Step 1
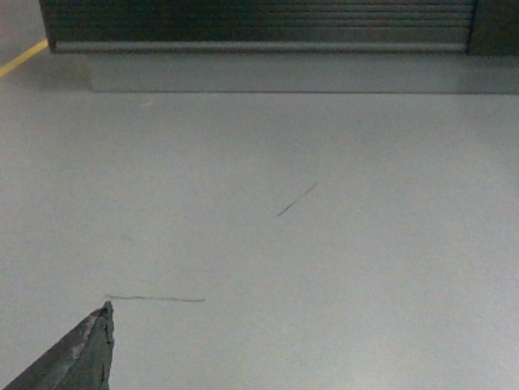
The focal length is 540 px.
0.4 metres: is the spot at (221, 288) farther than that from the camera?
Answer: yes
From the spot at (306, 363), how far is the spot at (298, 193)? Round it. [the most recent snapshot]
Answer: ~0.5 metres
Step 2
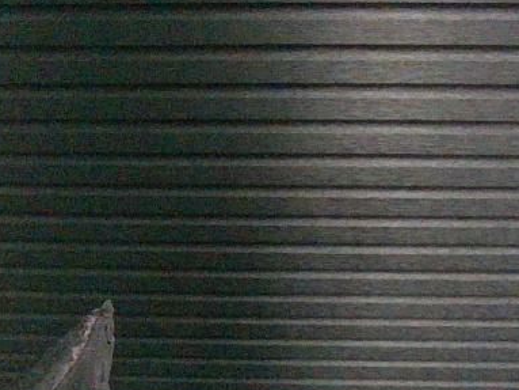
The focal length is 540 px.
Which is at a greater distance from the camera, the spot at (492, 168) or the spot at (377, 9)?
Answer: the spot at (492, 168)
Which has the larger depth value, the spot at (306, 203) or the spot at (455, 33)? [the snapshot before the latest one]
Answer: the spot at (455, 33)
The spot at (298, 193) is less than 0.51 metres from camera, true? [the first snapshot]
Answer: no
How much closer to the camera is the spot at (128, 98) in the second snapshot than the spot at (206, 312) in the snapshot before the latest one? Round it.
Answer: 0.6 metres
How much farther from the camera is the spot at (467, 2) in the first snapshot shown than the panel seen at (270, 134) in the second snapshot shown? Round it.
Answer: 1.3 metres
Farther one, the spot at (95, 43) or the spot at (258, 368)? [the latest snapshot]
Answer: the spot at (258, 368)
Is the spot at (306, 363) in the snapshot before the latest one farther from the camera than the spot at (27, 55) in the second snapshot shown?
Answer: yes
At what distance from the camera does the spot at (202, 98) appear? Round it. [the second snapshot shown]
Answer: ~0.3 metres
